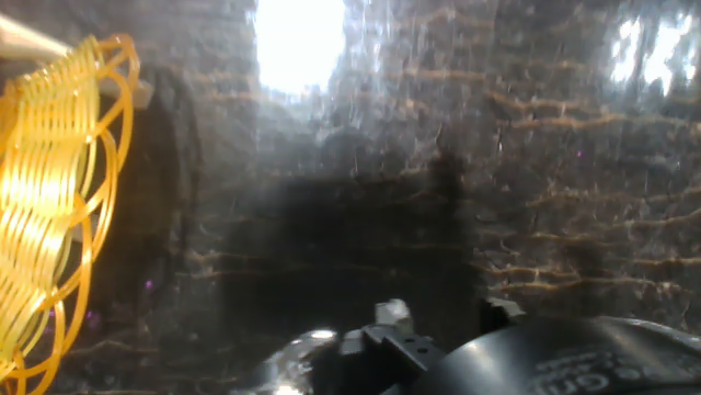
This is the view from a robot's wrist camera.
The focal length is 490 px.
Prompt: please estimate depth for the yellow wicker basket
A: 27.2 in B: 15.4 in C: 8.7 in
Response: C

